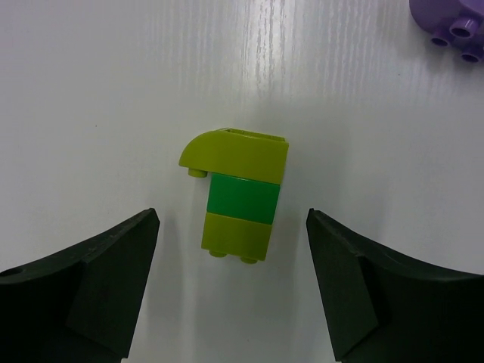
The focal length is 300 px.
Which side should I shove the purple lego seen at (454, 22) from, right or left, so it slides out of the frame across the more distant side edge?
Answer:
right
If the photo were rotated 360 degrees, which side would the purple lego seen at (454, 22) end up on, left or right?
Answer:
right
